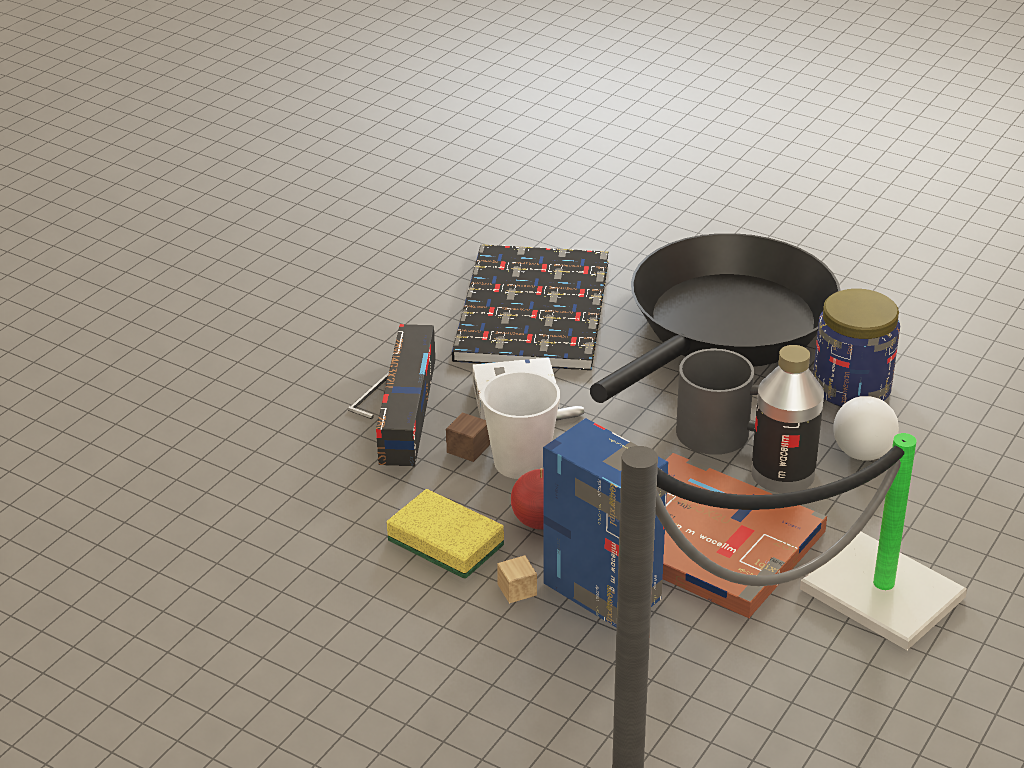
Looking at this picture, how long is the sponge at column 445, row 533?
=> Approx. 0.3 feet
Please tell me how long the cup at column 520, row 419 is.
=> Approx. 0.3 feet
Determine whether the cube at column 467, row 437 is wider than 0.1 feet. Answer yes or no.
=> Yes
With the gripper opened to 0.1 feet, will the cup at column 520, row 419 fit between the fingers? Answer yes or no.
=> No
